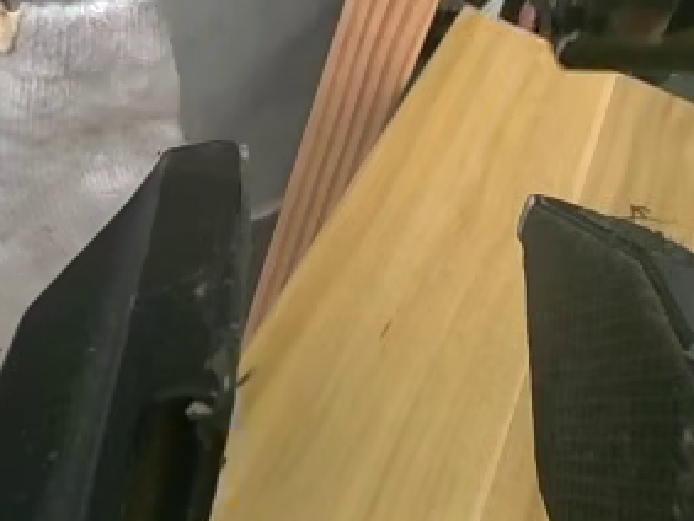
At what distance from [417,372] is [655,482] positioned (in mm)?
301

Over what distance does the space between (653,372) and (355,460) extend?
0.890 feet

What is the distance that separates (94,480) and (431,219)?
384 millimetres

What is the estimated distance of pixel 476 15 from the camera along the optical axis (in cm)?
57.1

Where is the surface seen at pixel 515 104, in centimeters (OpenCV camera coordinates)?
(9.0, -8.5, 51.8)

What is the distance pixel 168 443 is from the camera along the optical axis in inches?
2.60

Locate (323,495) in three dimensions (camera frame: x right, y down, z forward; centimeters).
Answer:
(-0.8, 7.7, 32.8)

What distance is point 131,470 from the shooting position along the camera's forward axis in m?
0.062

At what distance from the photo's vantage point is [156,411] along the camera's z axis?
6.5 centimetres

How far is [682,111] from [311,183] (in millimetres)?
224

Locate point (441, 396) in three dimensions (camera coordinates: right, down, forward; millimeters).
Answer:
(35, 50, 367)

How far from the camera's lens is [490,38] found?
0.558 meters

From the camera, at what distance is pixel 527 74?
53.9 centimetres

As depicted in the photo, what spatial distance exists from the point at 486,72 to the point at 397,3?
88mm

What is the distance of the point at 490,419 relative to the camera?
366mm

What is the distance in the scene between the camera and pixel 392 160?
466mm

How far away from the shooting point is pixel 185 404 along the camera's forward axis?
6.5 centimetres

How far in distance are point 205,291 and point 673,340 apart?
0.035 m
